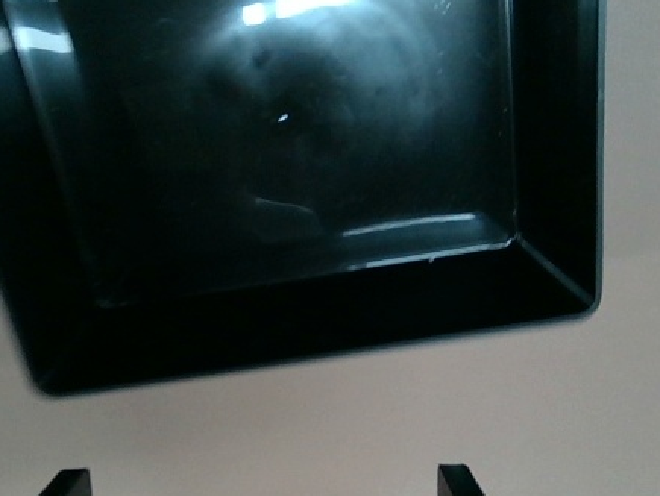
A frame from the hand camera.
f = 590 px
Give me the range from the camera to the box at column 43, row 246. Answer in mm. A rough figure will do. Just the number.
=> 359
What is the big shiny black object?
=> An open plastic bin or tray
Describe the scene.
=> A glossy black rectangular bin, partly out of frame, sits on a plain beige-pink surface. It looks empty, with bright light reflecting off its inside. Two dark gripper tips show at the bottom edge of the view.
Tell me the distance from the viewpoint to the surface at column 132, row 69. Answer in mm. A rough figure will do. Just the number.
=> 371
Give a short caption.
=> Empty black bin on a pale surface
